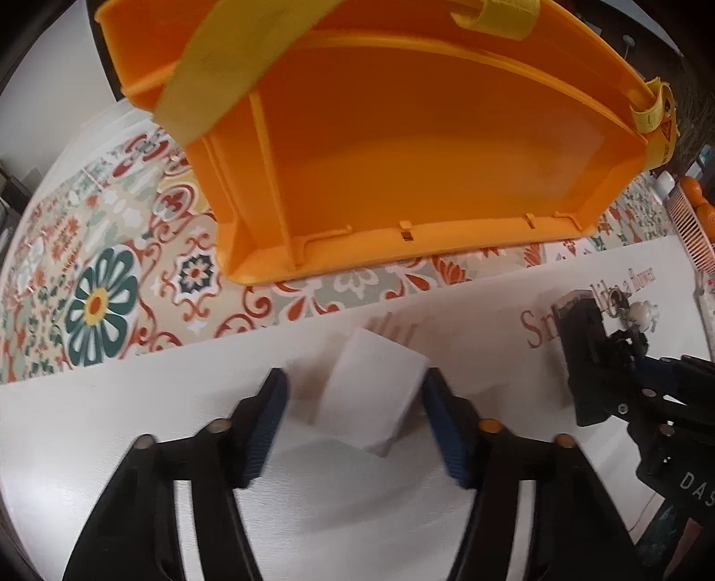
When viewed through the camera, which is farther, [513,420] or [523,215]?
[523,215]

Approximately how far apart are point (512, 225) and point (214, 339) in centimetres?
19.2

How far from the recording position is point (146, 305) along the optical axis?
0.445 ft

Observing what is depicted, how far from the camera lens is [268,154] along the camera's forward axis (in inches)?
2.65

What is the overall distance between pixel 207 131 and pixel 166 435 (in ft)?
0.465

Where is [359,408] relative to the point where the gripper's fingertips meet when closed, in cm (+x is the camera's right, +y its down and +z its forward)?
(0.2, 0.7, -2.7)

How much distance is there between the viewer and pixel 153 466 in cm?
5.3

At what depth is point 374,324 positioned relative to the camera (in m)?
0.140

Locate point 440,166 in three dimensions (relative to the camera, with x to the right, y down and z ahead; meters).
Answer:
(0.038, -0.061, 0.106)

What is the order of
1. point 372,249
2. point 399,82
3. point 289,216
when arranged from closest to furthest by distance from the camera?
1. point 399,82
2. point 289,216
3. point 372,249

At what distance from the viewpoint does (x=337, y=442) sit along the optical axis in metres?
0.116

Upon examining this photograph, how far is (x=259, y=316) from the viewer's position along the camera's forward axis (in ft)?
0.452

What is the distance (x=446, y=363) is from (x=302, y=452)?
0.084 meters

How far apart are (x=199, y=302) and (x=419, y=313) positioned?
0.403ft

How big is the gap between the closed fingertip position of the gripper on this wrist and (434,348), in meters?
0.044

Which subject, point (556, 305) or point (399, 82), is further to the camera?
point (556, 305)

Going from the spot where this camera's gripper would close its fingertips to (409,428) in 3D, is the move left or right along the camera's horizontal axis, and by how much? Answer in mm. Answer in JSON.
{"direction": "right", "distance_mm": 27}

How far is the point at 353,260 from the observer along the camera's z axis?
13.5 cm

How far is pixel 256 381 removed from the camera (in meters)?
0.125

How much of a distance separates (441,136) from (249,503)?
0.601 ft

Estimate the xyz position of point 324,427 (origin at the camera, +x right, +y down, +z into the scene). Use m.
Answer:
(-0.012, 0.049, 0.100)

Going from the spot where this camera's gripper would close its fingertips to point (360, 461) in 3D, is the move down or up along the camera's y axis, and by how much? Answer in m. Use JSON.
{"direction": "down", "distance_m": 0.039}

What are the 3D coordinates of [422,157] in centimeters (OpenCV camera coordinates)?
(2.8, -6.0, 9.9)

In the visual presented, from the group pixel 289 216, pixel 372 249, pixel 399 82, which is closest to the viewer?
pixel 399 82

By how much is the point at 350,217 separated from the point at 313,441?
108mm

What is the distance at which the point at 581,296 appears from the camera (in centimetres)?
11.1
